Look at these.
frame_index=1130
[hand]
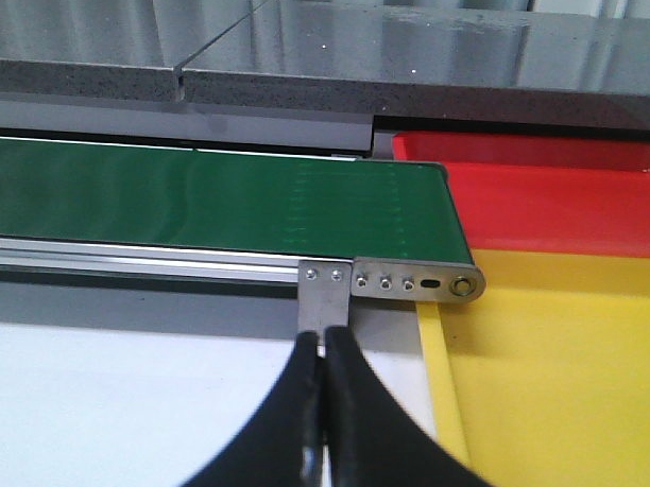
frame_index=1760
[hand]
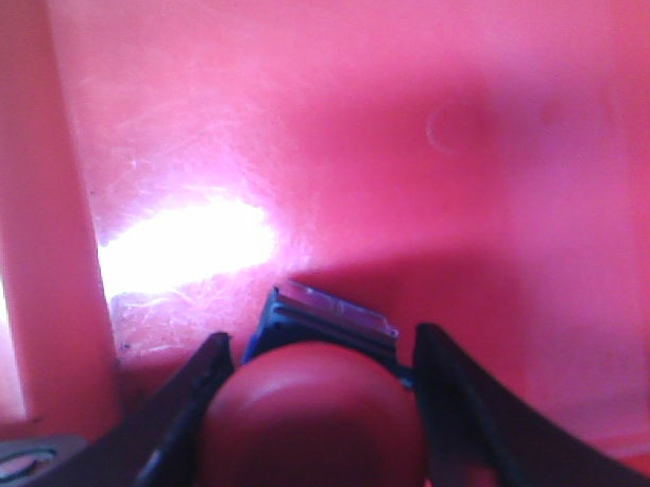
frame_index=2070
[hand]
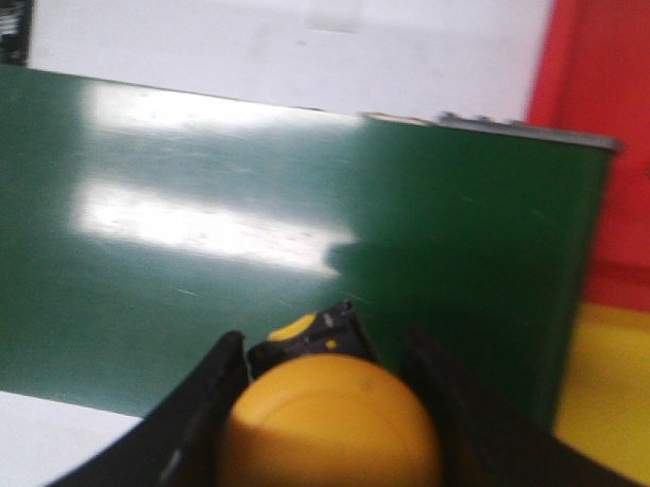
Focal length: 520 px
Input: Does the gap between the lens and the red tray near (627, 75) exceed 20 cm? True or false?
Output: True.
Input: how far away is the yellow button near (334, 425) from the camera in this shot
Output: 8.0 cm, roughly.
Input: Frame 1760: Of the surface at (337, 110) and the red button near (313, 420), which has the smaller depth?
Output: That's the red button near (313, 420).
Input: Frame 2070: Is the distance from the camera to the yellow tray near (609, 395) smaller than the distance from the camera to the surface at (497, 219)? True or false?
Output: False.
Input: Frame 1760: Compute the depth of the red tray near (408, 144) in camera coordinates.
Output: Close to 15.7 cm.
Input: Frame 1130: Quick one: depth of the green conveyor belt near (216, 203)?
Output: Around 37.6 cm.
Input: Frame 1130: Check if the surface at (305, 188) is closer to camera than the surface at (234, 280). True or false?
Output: False.
